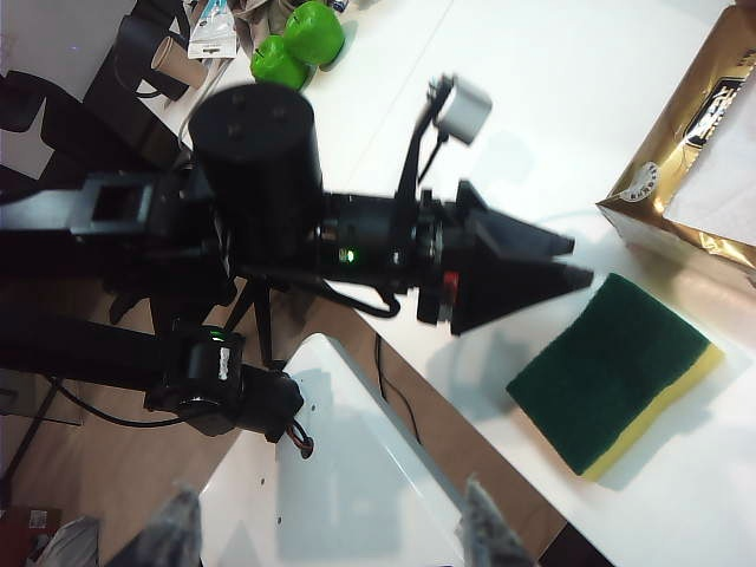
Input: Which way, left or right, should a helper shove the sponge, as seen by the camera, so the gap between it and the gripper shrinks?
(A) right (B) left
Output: B
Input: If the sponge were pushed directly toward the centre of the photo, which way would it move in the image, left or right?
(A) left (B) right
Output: A
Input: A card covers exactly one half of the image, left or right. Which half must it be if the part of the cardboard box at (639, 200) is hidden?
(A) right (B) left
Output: A
